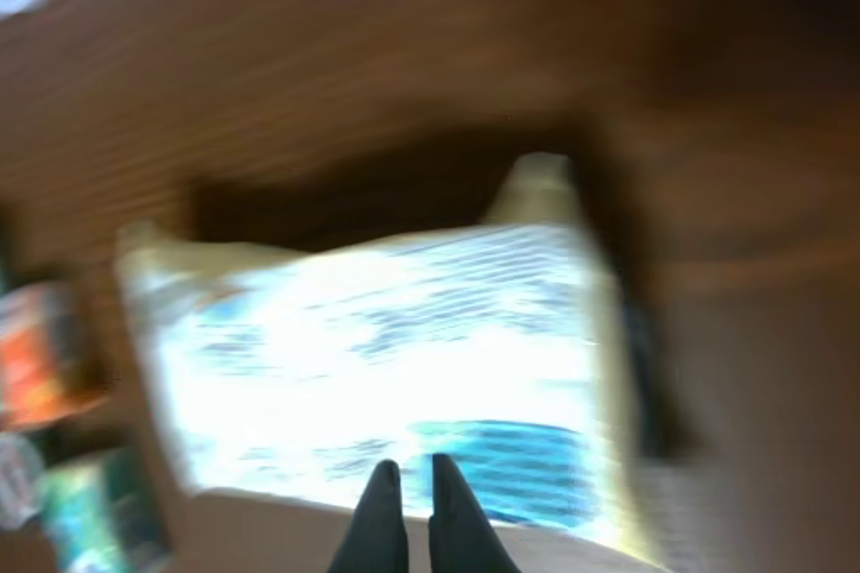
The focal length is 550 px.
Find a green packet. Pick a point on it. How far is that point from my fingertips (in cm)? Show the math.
Where the fingertips would meet: at (399, 502), depth ≈ 9.5 cm
Green packet: at (98, 516), depth ≈ 29.7 cm
Ahead = object depth - fingertip depth = 29.7 - 9.5 = 20.2 cm
Right of the fingertips ≈ -16.4 cm
Down from the fingertips ≈ 8.2 cm
Distance = √(ahead² + right² + down²) = √(20.2² + (-16.4)² + 8.2²) = 27.3 cm
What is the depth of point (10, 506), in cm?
34.3
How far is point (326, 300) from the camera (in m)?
0.194
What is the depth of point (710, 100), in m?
0.173
